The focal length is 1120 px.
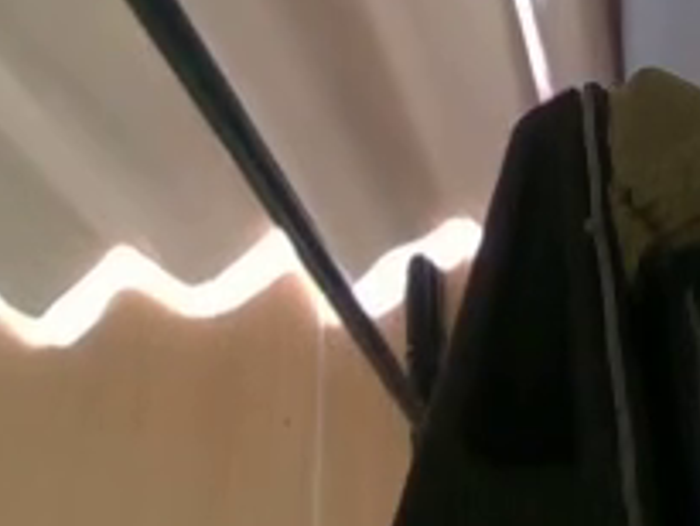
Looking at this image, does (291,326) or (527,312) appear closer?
(527,312)

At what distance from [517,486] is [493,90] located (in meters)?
0.90

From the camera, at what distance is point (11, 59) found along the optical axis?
2.986 ft

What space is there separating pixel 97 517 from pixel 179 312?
246mm

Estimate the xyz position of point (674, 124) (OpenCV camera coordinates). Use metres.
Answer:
(0.033, -0.014, 0.109)

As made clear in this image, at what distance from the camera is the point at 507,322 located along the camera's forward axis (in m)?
0.09

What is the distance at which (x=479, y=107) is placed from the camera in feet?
3.29

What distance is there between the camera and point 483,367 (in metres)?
0.09

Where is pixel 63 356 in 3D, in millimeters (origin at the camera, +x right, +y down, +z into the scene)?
(-338, 107, 1417)

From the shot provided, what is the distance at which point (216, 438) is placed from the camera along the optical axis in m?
1.30

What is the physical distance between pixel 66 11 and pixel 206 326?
54.0 cm

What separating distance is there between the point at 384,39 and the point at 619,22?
22.3cm

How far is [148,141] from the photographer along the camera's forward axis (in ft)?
3.48

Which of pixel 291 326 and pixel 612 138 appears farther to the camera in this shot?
pixel 291 326

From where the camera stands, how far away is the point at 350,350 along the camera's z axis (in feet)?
4.20

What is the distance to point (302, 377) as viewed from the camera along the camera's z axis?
4.235 ft

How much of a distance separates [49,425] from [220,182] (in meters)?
0.40

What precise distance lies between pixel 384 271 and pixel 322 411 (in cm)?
17.1

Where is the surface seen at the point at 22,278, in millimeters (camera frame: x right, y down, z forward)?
(-369, 12, 1350)

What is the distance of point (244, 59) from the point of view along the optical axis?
0.92 meters
